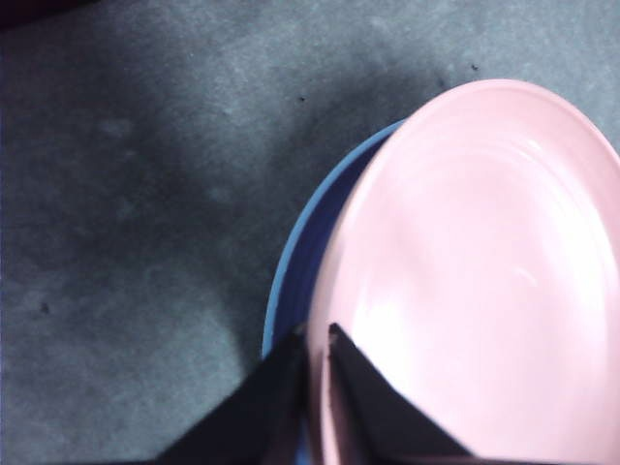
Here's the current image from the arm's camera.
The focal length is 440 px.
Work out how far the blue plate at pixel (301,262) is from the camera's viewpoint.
16.5 centimetres
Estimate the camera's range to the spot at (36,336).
15.3 centimetres
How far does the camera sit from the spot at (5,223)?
15.3 centimetres
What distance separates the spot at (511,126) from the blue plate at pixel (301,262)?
10.6 centimetres
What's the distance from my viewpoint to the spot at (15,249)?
15.3 centimetres
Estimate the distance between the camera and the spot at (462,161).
16.8 centimetres
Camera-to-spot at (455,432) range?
15.7 centimetres
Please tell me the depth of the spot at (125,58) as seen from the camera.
17.2 centimetres
